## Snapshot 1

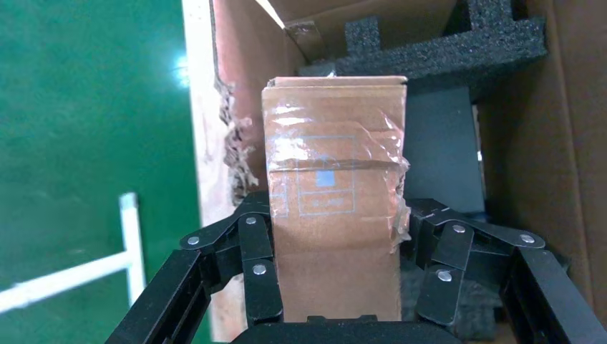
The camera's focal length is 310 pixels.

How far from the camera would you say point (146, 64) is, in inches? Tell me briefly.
Somewhere near 18.5 inches.
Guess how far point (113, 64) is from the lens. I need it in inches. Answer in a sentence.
It's about 19.1 inches away.
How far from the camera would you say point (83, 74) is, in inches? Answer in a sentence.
It's roughly 19.7 inches from the lens.
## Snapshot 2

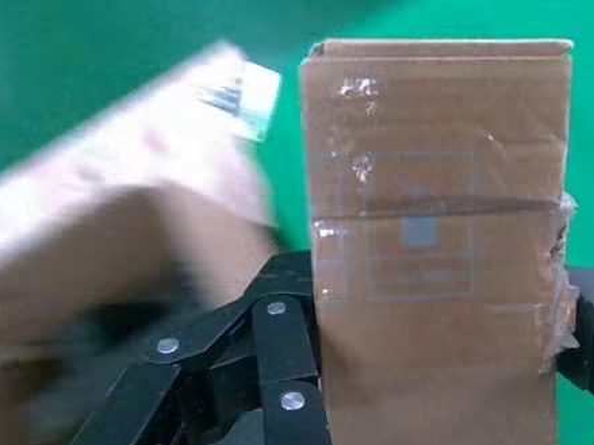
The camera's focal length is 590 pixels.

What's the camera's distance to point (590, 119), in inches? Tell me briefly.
Around 20.2 inches.
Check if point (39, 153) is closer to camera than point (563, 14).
No
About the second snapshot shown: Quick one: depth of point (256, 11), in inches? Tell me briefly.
Roughly 23.2 inches.
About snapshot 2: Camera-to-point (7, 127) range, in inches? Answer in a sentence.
I'd say 25.0 inches.
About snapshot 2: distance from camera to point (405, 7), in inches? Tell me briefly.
Close to 21.9 inches.
